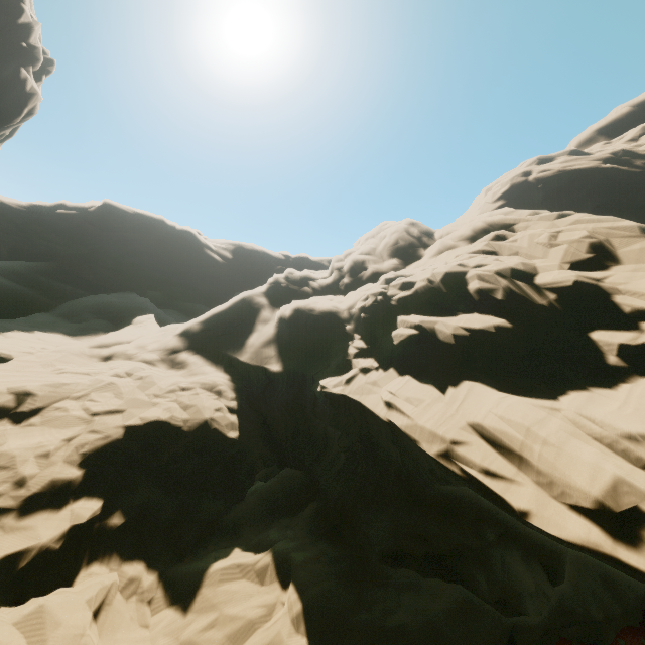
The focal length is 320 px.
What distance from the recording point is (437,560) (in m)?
13.1

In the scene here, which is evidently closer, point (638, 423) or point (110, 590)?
point (638, 423)

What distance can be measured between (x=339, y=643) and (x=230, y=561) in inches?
206

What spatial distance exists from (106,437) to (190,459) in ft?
13.6

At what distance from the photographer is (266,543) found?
15062 millimetres

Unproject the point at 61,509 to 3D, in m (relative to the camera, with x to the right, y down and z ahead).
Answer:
(-10.26, 7.36, 12.70)

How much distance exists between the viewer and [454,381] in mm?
13008

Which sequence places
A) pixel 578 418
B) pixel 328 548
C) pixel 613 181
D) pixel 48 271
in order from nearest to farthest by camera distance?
1. pixel 578 418
2. pixel 328 548
3. pixel 48 271
4. pixel 613 181

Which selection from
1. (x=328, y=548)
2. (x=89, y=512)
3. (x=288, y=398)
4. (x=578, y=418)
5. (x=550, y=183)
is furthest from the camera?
(x=550, y=183)

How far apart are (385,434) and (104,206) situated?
133 ft

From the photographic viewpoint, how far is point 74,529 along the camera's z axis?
40.9 feet

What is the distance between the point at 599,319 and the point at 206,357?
22728 millimetres

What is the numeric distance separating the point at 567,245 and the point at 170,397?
2312 centimetres

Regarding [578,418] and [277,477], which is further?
[277,477]

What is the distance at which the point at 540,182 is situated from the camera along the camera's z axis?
56.4m

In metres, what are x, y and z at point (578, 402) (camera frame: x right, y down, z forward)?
(7.72, 2.41, 9.70)

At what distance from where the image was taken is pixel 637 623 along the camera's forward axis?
2097 cm

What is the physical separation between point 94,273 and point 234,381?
90.7 ft

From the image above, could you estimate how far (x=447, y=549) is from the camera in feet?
41.5

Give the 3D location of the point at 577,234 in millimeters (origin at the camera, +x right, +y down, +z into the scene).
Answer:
(12799, -4418, 16156)

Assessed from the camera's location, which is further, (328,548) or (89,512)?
(328,548)

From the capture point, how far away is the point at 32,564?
1108cm

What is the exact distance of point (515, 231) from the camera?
794 inches
